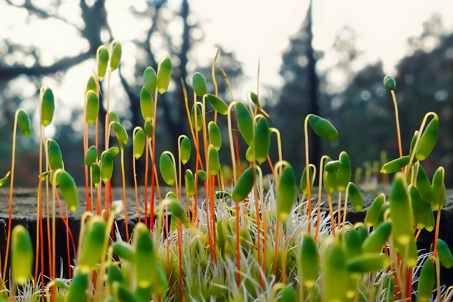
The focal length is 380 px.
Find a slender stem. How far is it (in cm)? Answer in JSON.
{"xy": [46, 204], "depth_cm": 2.9}
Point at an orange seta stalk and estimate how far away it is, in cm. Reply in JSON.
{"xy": [146, 186], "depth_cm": 2.9}
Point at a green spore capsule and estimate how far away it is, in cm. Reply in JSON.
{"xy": [401, 210], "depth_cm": 1.7}
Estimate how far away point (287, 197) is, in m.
0.019
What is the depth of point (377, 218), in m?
0.026
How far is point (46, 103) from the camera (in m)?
0.027
